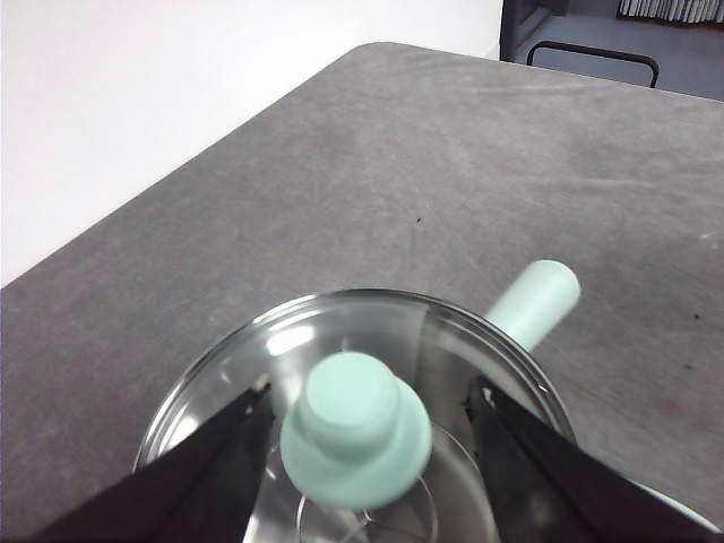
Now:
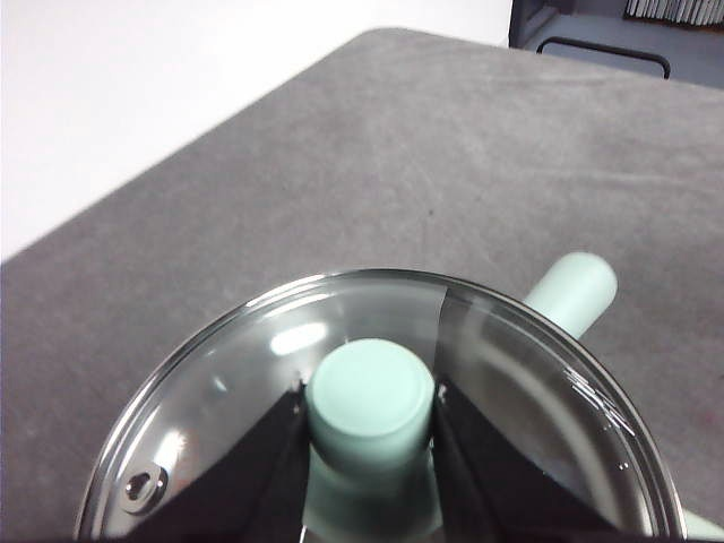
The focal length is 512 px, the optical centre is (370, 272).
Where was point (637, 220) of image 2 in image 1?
[612, 222]
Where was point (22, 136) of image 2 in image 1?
[36, 158]
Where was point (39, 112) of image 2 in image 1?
[51, 136]
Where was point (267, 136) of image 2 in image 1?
[264, 151]
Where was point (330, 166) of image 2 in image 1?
[324, 178]
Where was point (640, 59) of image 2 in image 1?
[629, 62]
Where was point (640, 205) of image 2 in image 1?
[615, 208]
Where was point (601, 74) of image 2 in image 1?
[581, 83]
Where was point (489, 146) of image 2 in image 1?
[474, 155]
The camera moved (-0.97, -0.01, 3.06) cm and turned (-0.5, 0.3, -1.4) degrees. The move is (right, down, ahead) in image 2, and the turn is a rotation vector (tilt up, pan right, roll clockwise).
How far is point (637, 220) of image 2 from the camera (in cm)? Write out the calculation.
Match in image 1: (612, 222)
Lens distortion: small
With the camera's turn undone = (612, 222) rotated by (0.5, -0.3, 1.4) degrees = (610, 224)
Shift in x = 610 - 637 = -27 px
Pixels from centre = 610 - 370 = 240 px
Depth = (focal length * move right - pixels from centre * move ahead) / shift = (512 * (-0.97) - 240 * 3.06) / (-27) = (-496.64 - 734.4) / (-27) = -1231.04 / (-27) = 45.6 cm
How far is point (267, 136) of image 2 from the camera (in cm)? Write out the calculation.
Match in image 1: (264, 151)
Lens distortion: small
With the camera's turn undone = (264, 151) rotated by (0.5, -0.3, 1.4) degrees = (264, 144)
Shift in y = 144 - 136 = 8 px, too small to triangulate
Depth: about 57.1 cm
